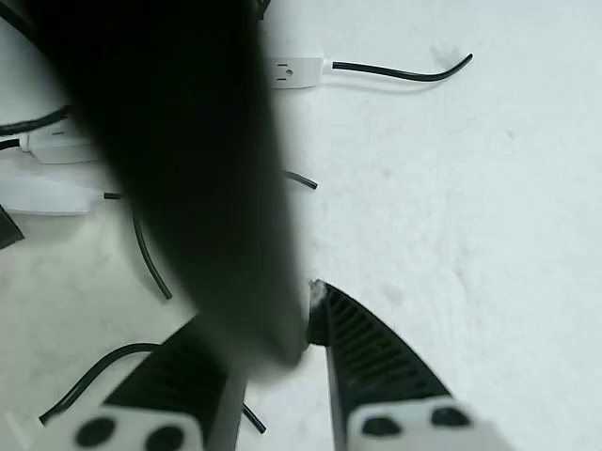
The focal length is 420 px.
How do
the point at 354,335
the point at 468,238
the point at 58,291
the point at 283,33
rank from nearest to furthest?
the point at 354,335 → the point at 58,291 → the point at 468,238 → the point at 283,33

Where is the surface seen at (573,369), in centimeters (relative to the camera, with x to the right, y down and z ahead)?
(14.9, 8.2, 24.1)

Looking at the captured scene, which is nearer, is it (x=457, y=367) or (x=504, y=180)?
(x=457, y=367)

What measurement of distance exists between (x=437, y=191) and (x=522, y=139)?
0.275 ft

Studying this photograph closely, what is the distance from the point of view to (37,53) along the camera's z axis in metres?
0.294

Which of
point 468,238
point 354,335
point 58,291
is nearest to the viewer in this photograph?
point 354,335

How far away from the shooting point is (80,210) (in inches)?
9.79

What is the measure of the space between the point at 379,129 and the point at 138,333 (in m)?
0.201

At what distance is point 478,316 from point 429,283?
33mm

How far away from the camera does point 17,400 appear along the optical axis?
0.205m

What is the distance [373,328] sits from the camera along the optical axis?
4.32 inches

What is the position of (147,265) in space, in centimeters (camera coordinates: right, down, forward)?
(-9.2, 2.2, 24.0)

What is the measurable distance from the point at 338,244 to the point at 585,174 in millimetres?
190

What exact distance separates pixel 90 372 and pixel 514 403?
22.1 cm

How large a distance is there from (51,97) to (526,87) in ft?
1.124

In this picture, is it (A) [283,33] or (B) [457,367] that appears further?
(A) [283,33]

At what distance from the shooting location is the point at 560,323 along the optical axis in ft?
0.827

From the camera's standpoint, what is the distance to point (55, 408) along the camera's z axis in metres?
0.204

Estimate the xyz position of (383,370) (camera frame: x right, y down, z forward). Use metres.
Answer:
(0.016, 0.031, 0.092)

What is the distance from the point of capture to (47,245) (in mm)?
238

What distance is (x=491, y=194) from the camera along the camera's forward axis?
286 millimetres

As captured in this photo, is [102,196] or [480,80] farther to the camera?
[480,80]

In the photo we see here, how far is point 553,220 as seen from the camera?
0.926 feet
